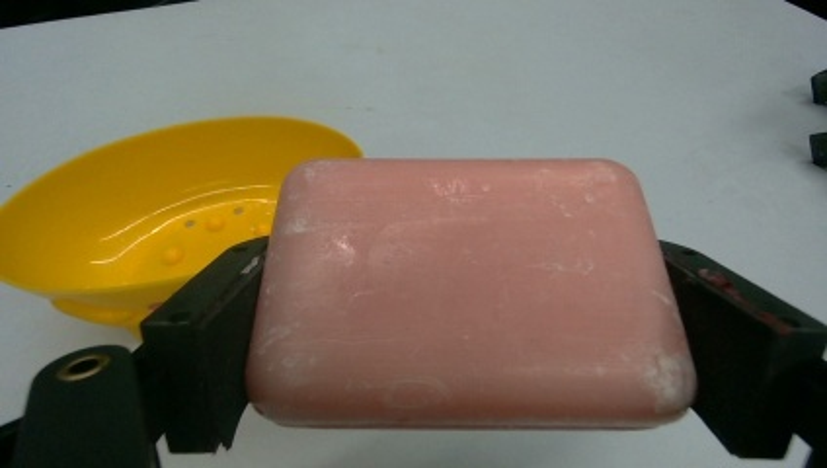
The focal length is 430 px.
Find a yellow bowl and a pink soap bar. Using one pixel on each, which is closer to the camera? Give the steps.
Yellow bowl: at (127, 219), depth ≈ 16.8 cm
Pink soap bar: at (467, 301), depth ≈ 7.0 cm
Depths: 7.0 < 16.8
Closer to the camera: pink soap bar
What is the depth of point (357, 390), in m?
0.064
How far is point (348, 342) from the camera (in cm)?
6.7
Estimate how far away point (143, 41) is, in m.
0.299
